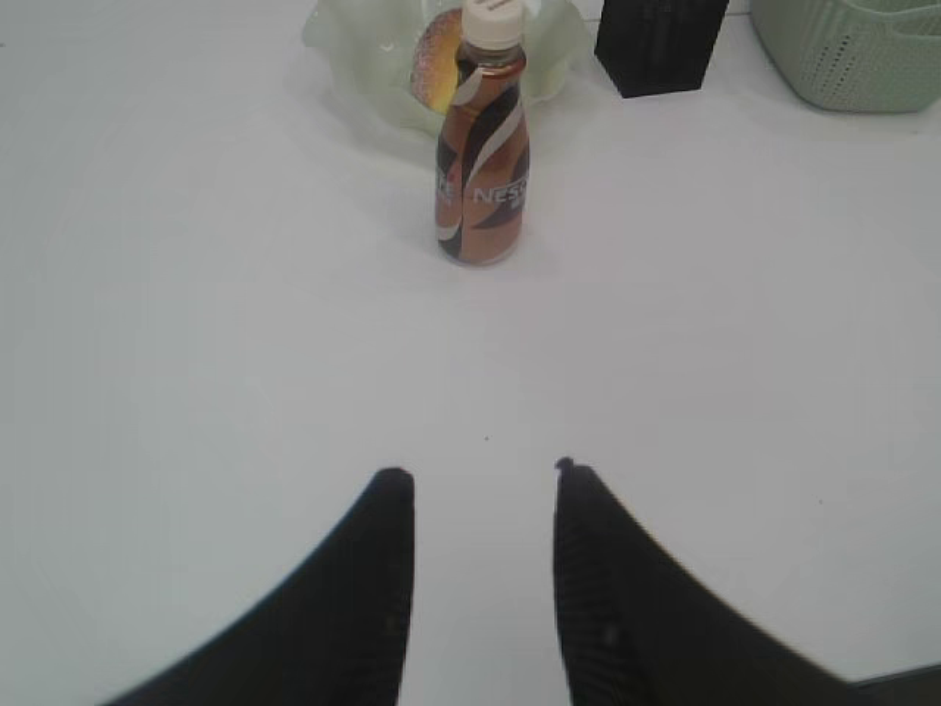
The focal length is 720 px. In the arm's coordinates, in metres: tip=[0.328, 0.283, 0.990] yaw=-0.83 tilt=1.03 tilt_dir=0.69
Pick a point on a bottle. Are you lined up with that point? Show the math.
Bottle: at (485, 138)
Going straight down, the gripper lands: below the picture
Offset right in the picture ≈ 0.016 m
Offset up in the picture ≈ 0.284 m
Picture right, in the arm's axes = (cos(yaw), sin(yaw)) = (cos(-0.83), sin(-0.83)) = (0.675, -0.738)
Picture up, in the arm's axes = (-sin(yaw), cos(yaw)) = (0.738, 0.675)
Move = offset right · picture right + offset up · picture up = 0.016 · (0.675, -0.738) + 0.284 · (0.738, 0.675) = (0.220, 0.180) m
Target = tip + move = (0.328, 0.283) + (0.220, 0.180) = (0.548, 0.463) m
Length of the move = √(0.220² + 0.180²) = 0.284 m
Lined up (within 0.02 m)? 0.284 ≥ 0.02, so no
